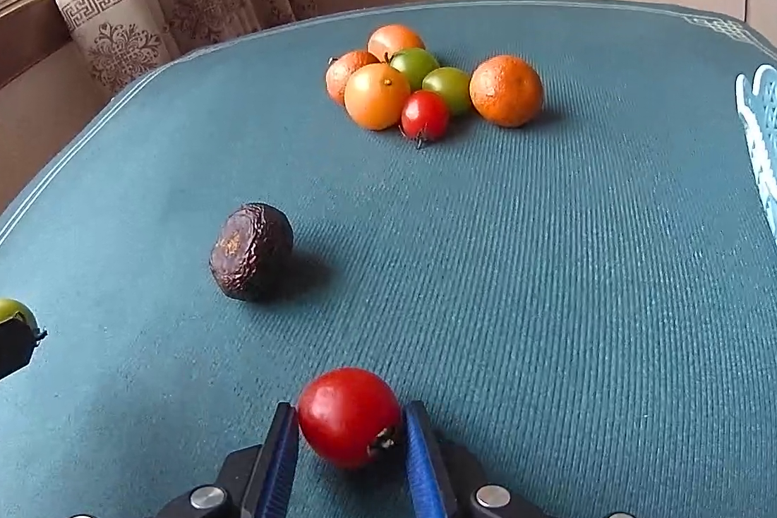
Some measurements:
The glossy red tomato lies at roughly 10.9 centimeters from the camera.
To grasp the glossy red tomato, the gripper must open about 2.7 centimeters.
